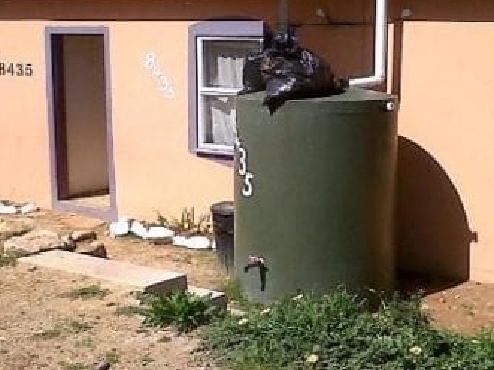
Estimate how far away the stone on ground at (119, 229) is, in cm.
1026.6
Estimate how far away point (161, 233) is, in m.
9.898
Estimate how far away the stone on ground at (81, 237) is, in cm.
898.0
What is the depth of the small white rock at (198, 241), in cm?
959.4
